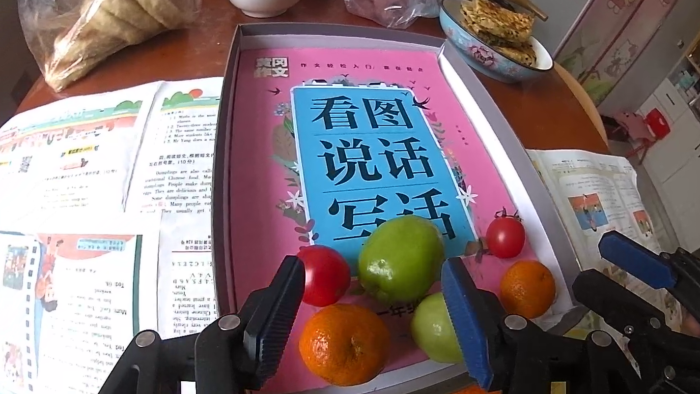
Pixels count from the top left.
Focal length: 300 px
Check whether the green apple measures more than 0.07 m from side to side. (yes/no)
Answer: No
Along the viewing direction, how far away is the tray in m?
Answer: Around 0.176 m
